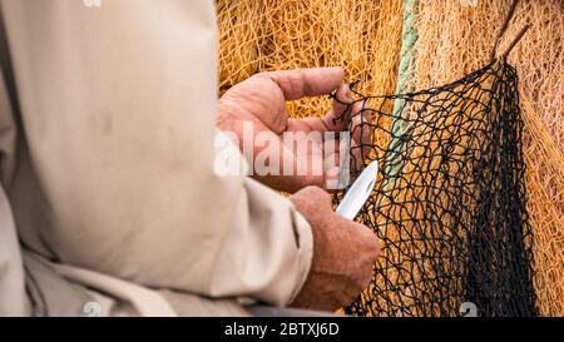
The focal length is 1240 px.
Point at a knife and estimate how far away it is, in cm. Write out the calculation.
Position in the image: (359, 192)
Edges: (344, 217), (377, 162)
Span in the image = sqrt((377 - 344)**2 + (217 - 162)**2) = 64 px
Physical span ~ 6.5 cm
Depth = focal length * physical span / span in the image = 1240 * 6.5 / 64 = 125.9 cm
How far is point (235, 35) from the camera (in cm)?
177.0
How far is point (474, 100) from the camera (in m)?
1.470
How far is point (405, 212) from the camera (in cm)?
146.6
